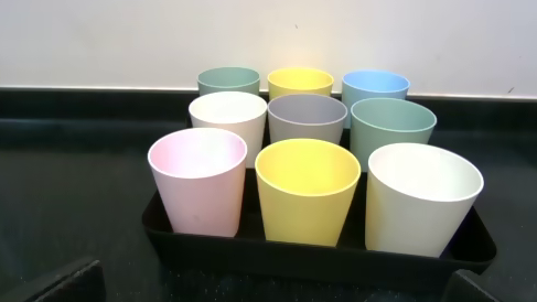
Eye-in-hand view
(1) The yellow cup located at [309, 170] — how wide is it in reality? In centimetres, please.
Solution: My estimate is 7.1 centimetres.
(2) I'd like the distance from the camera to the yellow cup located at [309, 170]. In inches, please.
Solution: Approximately 12.8 inches.
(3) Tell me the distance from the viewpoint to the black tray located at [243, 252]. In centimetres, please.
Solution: Depth: 28.4 centimetres.
